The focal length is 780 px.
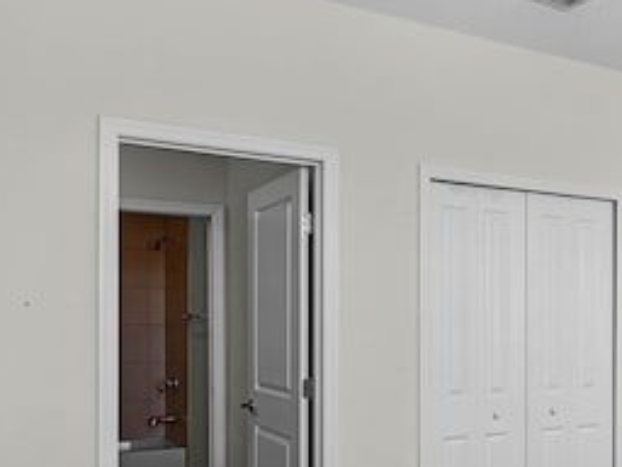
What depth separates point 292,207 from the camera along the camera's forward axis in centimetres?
360

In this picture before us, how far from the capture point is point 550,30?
363 centimetres

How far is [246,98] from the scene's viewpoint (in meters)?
3.33

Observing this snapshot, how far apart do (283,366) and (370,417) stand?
508 mm

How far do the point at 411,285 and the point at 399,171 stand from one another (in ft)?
1.69

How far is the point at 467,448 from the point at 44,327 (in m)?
1.88

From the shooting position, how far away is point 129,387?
20.8 feet

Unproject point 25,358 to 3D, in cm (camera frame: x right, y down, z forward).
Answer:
(-97, 45, 290)

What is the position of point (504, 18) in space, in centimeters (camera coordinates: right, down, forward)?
(87, -95, 353)

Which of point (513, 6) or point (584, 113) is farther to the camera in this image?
point (584, 113)

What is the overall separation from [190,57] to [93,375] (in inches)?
50.1

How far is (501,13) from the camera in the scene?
11.4 ft

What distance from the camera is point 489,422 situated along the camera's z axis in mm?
3595

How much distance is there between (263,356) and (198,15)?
5.18 ft

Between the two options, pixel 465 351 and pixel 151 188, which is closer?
pixel 465 351

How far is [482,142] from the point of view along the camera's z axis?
3.74m

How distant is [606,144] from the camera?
4028 mm

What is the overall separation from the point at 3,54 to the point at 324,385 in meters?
1.66

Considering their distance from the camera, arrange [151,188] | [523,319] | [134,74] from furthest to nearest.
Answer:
[151,188] → [523,319] → [134,74]

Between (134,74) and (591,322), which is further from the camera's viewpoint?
(591,322)

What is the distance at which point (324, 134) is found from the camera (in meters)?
3.44

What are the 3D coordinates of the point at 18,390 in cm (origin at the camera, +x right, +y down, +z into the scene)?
(-99, 56, 288)

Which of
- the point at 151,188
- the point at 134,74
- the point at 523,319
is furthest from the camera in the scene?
the point at 151,188
